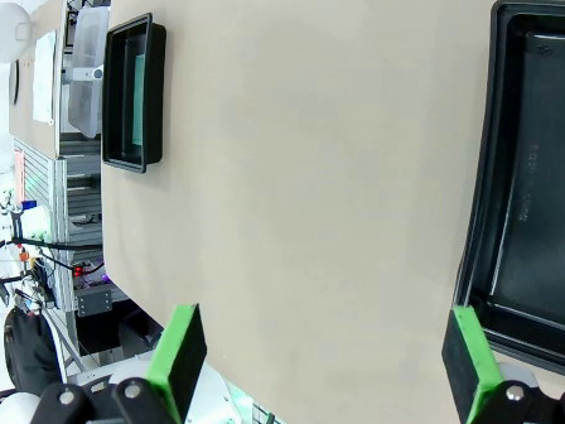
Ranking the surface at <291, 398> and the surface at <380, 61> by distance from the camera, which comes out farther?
surface at <291, 398>
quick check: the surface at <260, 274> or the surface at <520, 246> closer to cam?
surface at <520, 246>
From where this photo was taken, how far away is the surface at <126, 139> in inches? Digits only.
23.6
